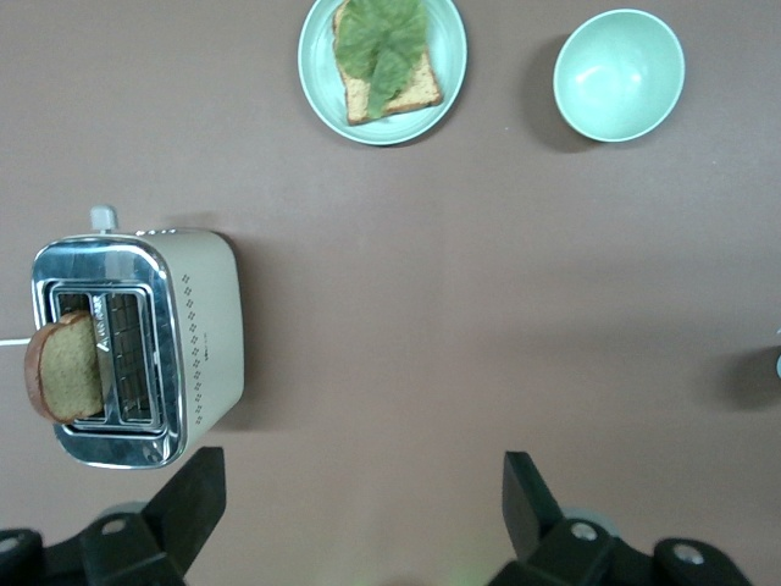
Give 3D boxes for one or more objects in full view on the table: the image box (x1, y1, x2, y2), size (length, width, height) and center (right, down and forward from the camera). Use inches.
1. mint green bowl: [554, 9, 685, 142], [5.1, 5.1, 1.5], [9.8, -9.3, 20.6] in

